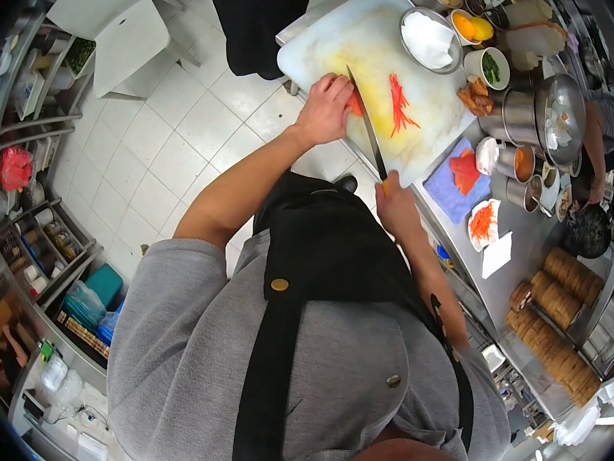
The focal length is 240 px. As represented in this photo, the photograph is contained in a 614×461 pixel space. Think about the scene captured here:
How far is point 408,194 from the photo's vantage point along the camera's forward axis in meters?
0.39

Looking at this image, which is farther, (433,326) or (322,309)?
(433,326)

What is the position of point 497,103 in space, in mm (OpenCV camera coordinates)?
(439, -293, 358)

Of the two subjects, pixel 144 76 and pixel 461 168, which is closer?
pixel 461 168

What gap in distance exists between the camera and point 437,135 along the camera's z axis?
1.452 feet

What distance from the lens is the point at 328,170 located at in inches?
50.62

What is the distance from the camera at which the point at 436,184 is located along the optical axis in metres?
0.51

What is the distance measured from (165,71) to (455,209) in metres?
1.49

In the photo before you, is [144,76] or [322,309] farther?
[144,76]

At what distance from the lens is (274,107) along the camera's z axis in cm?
112.0

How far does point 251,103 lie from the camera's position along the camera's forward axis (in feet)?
3.62

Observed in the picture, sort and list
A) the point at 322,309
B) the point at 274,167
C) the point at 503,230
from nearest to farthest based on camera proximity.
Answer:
the point at 322,309 < the point at 274,167 < the point at 503,230

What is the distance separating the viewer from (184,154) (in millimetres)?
1160

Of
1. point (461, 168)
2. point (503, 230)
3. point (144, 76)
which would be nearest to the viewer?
point (461, 168)

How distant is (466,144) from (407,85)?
0.709ft

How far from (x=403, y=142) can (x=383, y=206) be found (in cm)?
16.1

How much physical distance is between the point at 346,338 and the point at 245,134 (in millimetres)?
1201

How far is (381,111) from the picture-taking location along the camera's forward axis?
0.42m

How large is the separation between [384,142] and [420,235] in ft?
0.68

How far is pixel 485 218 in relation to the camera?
55.0 cm

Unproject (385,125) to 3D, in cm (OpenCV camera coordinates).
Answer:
(15.9, -21.3, 43.2)

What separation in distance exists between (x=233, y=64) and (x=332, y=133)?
1.848 ft

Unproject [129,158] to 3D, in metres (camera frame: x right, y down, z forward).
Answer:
(-1.117, -0.438, 1.131)
